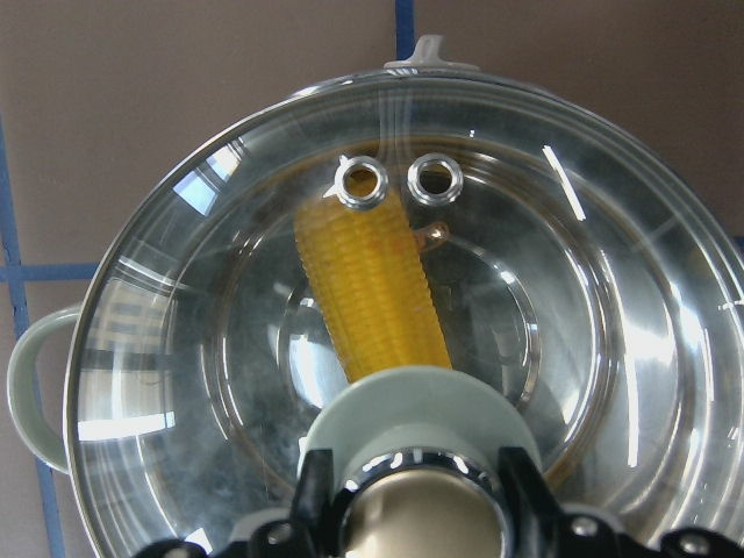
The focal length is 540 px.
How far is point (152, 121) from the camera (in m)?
0.305
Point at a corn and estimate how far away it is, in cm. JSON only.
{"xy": [372, 291], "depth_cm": 21.8}
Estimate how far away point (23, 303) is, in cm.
32.8
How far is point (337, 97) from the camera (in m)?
0.175
